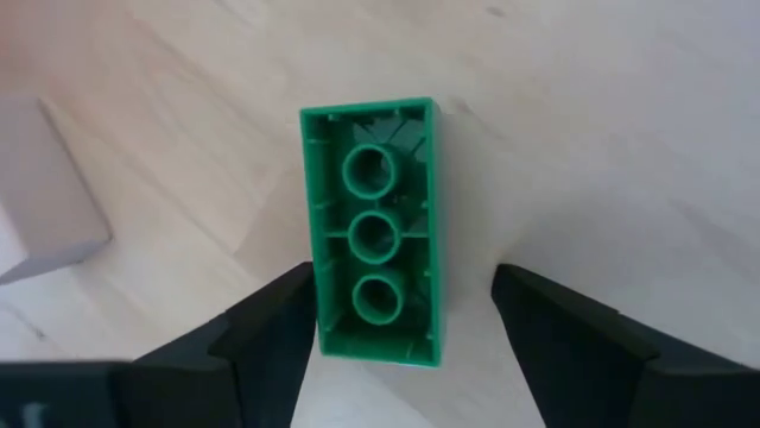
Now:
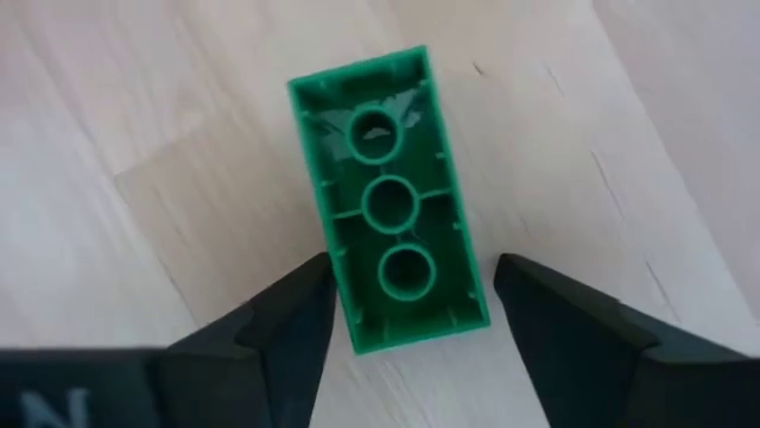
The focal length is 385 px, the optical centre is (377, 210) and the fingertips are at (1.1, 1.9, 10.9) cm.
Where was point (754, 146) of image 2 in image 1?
out of view
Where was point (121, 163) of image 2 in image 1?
[236, 244]
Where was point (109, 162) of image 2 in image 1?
[228, 245]
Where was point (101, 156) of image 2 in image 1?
[220, 242]
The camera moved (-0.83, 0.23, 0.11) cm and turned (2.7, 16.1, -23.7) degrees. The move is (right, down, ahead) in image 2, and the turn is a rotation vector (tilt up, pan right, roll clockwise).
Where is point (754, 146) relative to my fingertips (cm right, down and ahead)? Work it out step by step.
Same point in image 1: out of view, so can't triangulate
Estimated depth ≈ 10.1 cm
Right of the camera = (x - centre x) · depth / focal length = (754 - 377) · 10.1 / 385 = 9.9 cm
Down from the camera = (y - centre y) · depth / focal length = (146 - 210) · 10.1 / 385 = -1.7 cm
Offset = (right, down, depth) - fingertips = (9.9, -1.7, 10.1) - (1.1, 1.9, 10.9) = (8.8, -3.6, -0.8) cm
Would the fingertips close on that exact spot? no
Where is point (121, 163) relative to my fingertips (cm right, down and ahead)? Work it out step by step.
Same point in image 1: (236, 244)
Lens distortion: small
Without the rotation = (236, 244) rotated by (-2.7, -16.1, 23.7) degrees = (92, 175)
Parallax in x = 92 - 121 = -29 px
Pixels from centre = 92 - 377 = -285 px
Depth = (focal length · move right - pixels from centre · move ahead) / parallax = (385 · (-0.83) - (-285) · 0.11) / (-29) = (-319.55 - (-31.35)) / (-29) = -288.2 / (-29) = 9.9 cm
Right of the camera = (x - centre x) · depth / focal length = (121 - 377) · 9.9 / 385 = -6.6 cm
Down from the camera = (y - centre y) · depth / focal length = (163 - 210) · 9.9 / 385 = -1.2 cm
Offset = (right, down, depth) - fingertips = (-6.6, -1.2, 9.9) - (1.1, 1.9, 10.9) = (-7.7, -3.1, -1.0) cm
Would the fingertips close on that exact spot? no
